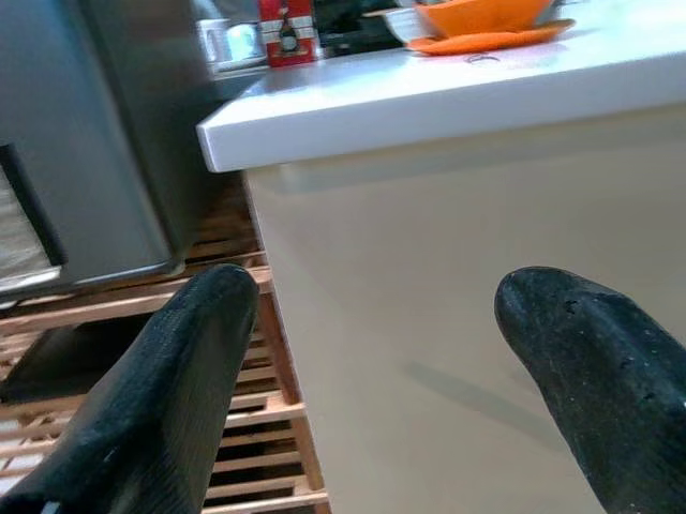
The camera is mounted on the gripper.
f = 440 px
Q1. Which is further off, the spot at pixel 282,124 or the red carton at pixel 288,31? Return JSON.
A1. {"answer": "red carton at pixel 288,31"}

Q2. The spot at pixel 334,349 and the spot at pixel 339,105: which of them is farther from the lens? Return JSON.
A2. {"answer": "spot at pixel 334,349"}

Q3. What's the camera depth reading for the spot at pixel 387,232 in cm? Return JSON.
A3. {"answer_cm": 38.6}

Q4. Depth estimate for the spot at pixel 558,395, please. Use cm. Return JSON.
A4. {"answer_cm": 8.2}

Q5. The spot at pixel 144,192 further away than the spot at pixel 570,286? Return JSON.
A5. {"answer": true}

